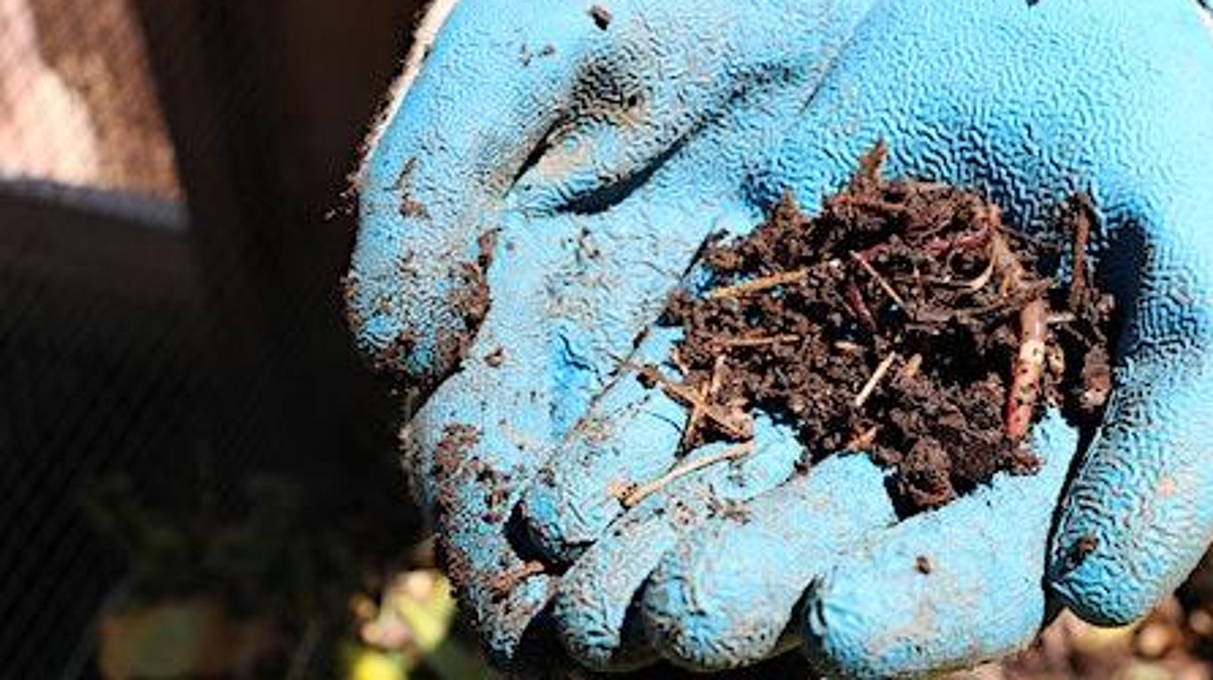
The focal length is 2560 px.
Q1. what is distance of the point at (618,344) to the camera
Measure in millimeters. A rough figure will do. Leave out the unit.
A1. 408

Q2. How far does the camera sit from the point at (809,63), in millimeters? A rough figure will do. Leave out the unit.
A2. 421

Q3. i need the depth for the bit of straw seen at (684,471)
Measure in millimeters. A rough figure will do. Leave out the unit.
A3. 384

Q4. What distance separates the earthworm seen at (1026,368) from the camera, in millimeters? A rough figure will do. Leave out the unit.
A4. 377

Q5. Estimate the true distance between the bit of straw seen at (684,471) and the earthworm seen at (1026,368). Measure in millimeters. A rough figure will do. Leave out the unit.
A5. 53

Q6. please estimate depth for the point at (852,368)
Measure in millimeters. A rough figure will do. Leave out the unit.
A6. 389

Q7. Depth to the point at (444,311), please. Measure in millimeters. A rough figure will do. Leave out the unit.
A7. 391

